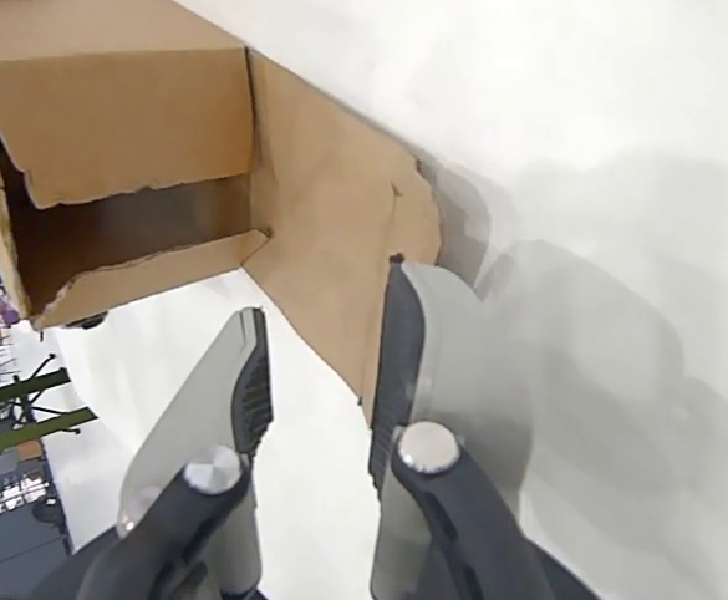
| the carton @ <108, 80> z distance from camera (cm) | 16 |
| direct distance the carton @ <108, 80>–pixel <157, 202> (cm) | 5 |
| lens-to-pixel <264, 365> distance (cm) | 11 |
| farther one between pixel <312, 91> and pixel <235, 584> | pixel <312, 91> |
| closer: pixel <146, 123> or pixel <721, 59> | pixel <721, 59> |
| viewer distance to pixel <157, 202> (cm) | 20 |
| pixel <146, 123> / pixel <235, 584> distance (cm) | 13 |
| pixel <693, 192> depth estimate (cm) | 9 |
